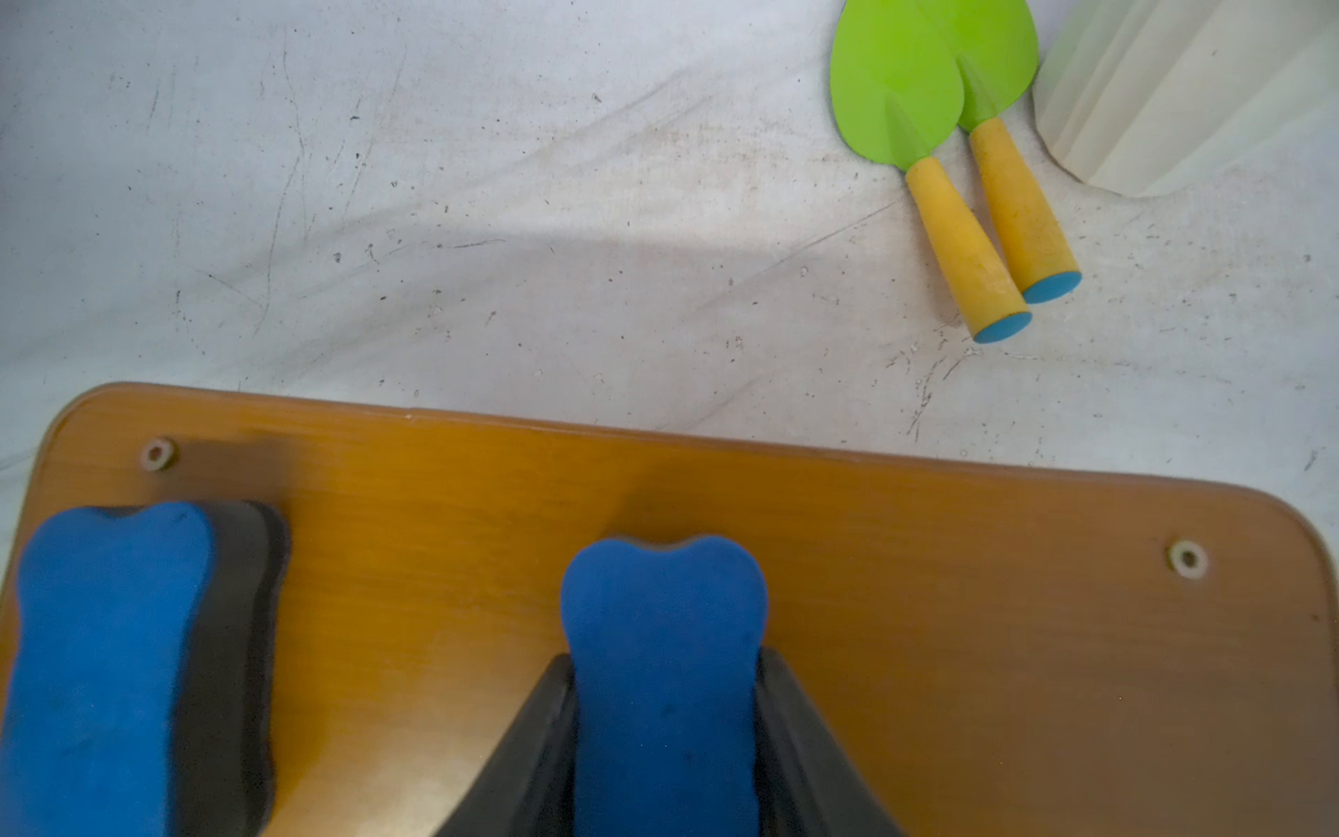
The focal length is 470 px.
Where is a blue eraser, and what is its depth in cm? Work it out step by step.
Pixel: (662, 612)
Endpoints: (576, 687), (753, 687)
Apparent size = 753 − 576 = 177 px
Physical size ≈ 3.1 cm
Depth = focal length × physical size ÷ apparent size = 470 × 3.1 ÷ 177 = 8.2 cm
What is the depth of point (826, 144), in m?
0.280
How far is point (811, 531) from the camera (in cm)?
10.5
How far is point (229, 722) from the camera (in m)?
0.095
